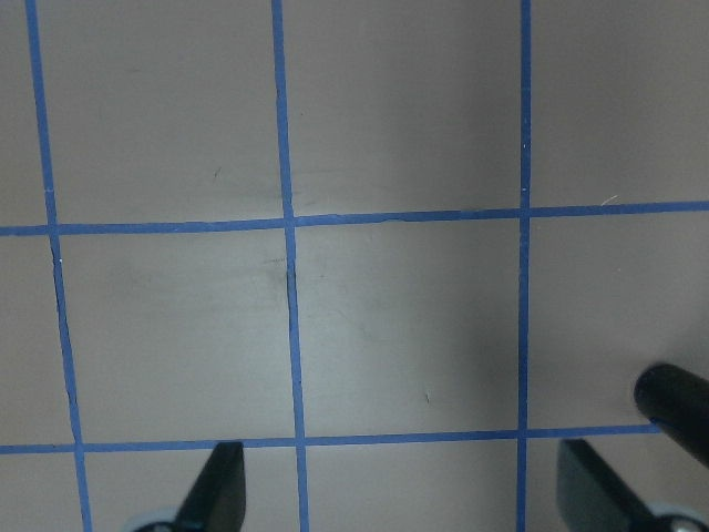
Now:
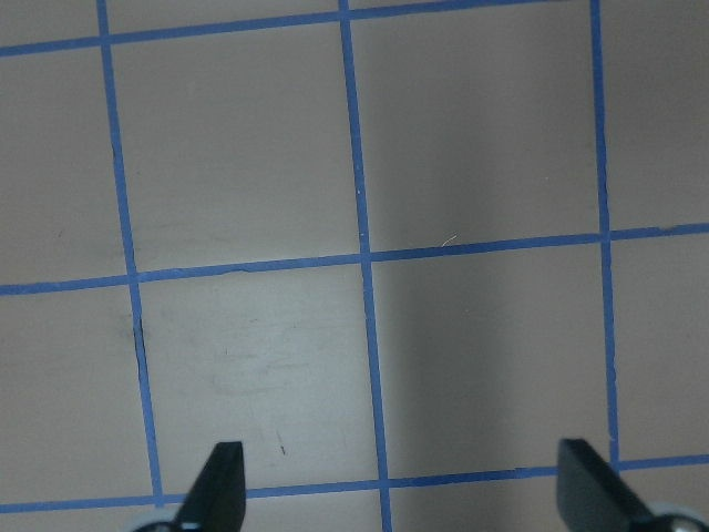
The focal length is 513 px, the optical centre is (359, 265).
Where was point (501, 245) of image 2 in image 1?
[659, 207]
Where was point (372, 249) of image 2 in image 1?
[532, 205]
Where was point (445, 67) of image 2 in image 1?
[623, 23]
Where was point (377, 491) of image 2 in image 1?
[515, 440]
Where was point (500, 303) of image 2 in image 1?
[652, 264]
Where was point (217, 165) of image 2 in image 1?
[383, 111]
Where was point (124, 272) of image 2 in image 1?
[281, 215]
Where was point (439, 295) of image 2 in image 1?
[594, 254]
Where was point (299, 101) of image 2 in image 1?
[472, 49]
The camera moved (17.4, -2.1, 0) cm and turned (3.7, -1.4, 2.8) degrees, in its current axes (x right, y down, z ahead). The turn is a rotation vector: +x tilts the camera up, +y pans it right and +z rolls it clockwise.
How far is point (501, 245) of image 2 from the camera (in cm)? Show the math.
In image 1: (659, 207)
Lens distortion: small
Corrected for the turn = (659, 207) rotated by (-3.7, 1.4, -2.8) degrees = (672, 225)
Disparity in x = 672 - 501 = 171 px
Pixels from centre = 672 - 359 = 313 px
Depth = (focal length * move right - pixels from centre * move ahead) / disparity = (513 * 17.4 - 313 * 0) / 171 = (8926.2 - 0) / 171 = 8926.2 / 171 = 52.2 cm
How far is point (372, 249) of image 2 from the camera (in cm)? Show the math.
In image 1: (532, 205)
Lens distortion: small
Corrected for the turn = (532, 205) rotated by (-3.7, 1.4, -2.8) degrees = (543, 229)
Disparity in x = 543 - 372 = 171 px
Pixels from centre = 543 - 359 = 184 px
Depth = (focal length * move right - pixels from centre * move ahead) / disparity = (513 * 17.4 - 184 * 0) / 171 = (8926.2 - 0) / 171 = 8926.2 / 171 = 52.2 cm
